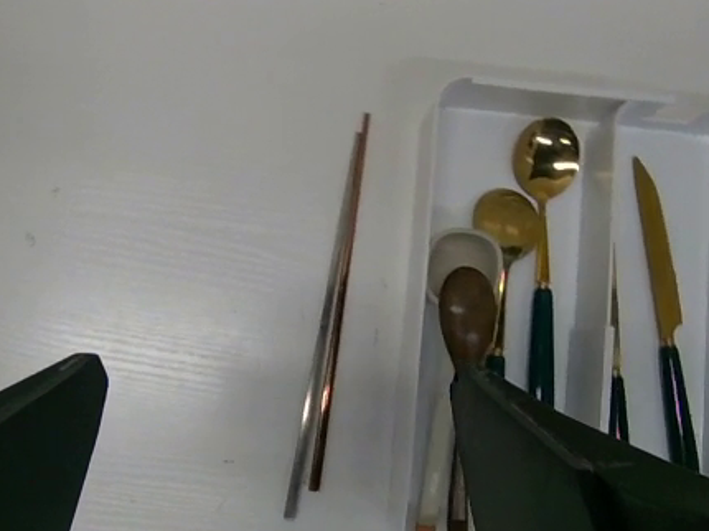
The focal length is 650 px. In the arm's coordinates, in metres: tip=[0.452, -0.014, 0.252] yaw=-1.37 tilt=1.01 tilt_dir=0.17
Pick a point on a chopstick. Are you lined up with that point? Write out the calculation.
Chopstick: at (323, 365)
Going straight down, the gripper lands at: (274, 381)
Offset right in the image ≈ 0.029 m
Offset up in the image ≈ 0.009 m
Image right, in the arm's axes = (cos(yaw), sin(yaw)) = (cos(-1.37), sin(-1.37)) = (0.199, -0.980)
Image up, in the arm's axes = (-sin(yaw), cos(yaw)) = (0.980, 0.199)
Move = offset right × image right + offset up × image up = 0.029 × (0.199, -0.980) + 0.009 × (0.980, 0.199) = (0.015, -0.027) m
Goal = tip + move = (0.452, -0.014) + (0.015, -0.027) = (0.467, -0.041) m
Length of the move = √(0.015² + (-0.027)²) = 0.031 m
Lined up (within 0.02 m)? 0.031 ≥ 0.02, so no
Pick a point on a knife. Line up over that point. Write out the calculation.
Knife: at (653, 228)
Going straight down, the gripper lands at: (274, 381)
Offset right in the image ≈ 0.228 m
Offset up in the image ≈ 0.091 m
Image right, in the arm's axes = (cos(yaw), sin(yaw)) = (cos(-1.37), sin(-1.37)) = (0.199, -0.980)
Image up, in the arm's axes = (-sin(yaw), cos(yaw)) = (0.980, 0.199)
Move = offset right × image right + offset up × image up = 0.228 × (0.199, -0.980) + 0.091 × (0.980, 0.199) = (0.135, -0.205) m
Goal = tip + move = (0.452, -0.014) + (0.135, -0.205) = (0.587, -0.219) m
Length of the move = √(0.135² + (-0.205)²) = 0.245 m
Lined up before the move (within 0.02 m)? 0.245 ≥ 0.02, so no
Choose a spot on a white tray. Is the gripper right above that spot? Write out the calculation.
White tray: at (701, 147)
Going straight down, the gripper lands at: (274, 381)
Offset right in the image ≈ 0.263 m
Offset up in the image ≈ 0.144 m
Image right, in the arm's axes = (cos(yaw), sin(yaw)) = (cos(-1.37), sin(-1.37)) = (0.199, -0.980)
Image up, in the arm's axes = (-sin(yaw), cos(yaw)) = (0.980, 0.199)
Move = offset right × image right + offset up × image up = 0.263 × (0.199, -0.980) + 0.144 × (0.980, 0.199) = (0.193, -0.229) m
Goal = tip + move = (0.452, -0.014) + (0.193, -0.229) = (0.645, -0.243) m
Length of the move = √(0.193² + (-0.229)²) = 0.299 m
Lined up (within 0.02 m)? 0.299 ≥ 0.02, so no
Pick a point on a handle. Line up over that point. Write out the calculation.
Handle: at (675, 398)
Going straight down, the gripper lands at: (274, 381)
Offset right in the image ≈ 0.233 m
Offset up in the image ≈ -0.010 m
Image right, in the arm's axes = (cos(yaw), sin(yaw)) = (cos(-1.37), sin(-1.37)) = (0.199, -0.980)
Image up, in the arm's axes = (-sin(yaw), cos(yaw)) = (0.980, 0.199)
Move = offset right × image right + offset up × image up = 0.233 × (0.199, -0.980) + (-0.010) × (0.980, 0.199) = (0.037, -0.230) m
Goal = tip + move = (0.452, -0.014) + (0.037, -0.230) = (0.489, -0.244) m
Length of the move = √(0.037² + (-0.230)²) = 0.233 m
Lined up before the move (within 0.02 m)? 0.233 ≥ 0.02, so no
